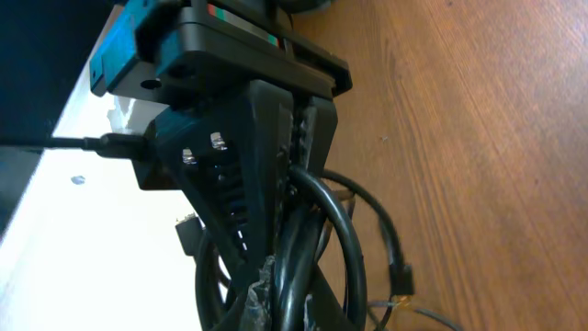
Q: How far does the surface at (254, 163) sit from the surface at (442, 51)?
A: Just about 0.427 m.
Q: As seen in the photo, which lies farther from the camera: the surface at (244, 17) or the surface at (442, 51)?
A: The surface at (442, 51), by depth.
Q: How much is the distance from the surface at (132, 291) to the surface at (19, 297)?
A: It comes to 0.134 m.
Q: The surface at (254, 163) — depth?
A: Around 0.094 m.
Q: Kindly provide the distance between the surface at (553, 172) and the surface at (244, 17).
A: roughly 0.323 m
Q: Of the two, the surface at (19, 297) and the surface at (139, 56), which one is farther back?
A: Farther: the surface at (19, 297)
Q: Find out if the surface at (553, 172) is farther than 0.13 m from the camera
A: yes
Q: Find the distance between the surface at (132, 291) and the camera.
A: Estimated at 0.468 m.
